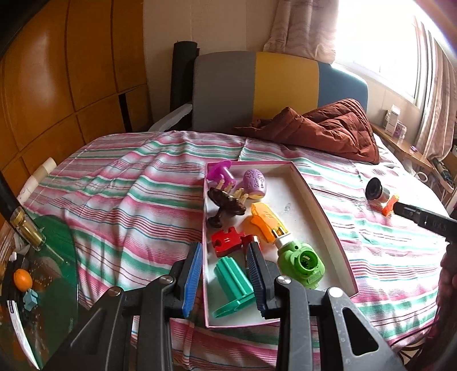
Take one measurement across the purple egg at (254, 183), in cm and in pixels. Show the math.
Real span ≈ 4.1 cm
Endpoints: (243, 185), (265, 182)
Apparent span = √((265 − 243)² + (185 − 182)²) = 22 px
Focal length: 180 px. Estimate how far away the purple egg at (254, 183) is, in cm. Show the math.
Depth = focal length × real span / apparent span = 180 × 4.1 / 22 = 33.5 cm
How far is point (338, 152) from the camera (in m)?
0.449
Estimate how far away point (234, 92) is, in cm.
89.7
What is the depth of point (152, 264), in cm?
22.6
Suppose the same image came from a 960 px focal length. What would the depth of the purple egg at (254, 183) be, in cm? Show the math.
Depth = focal length × real span / apparent span = 960 × 4.1 / 22 = 178.9 cm
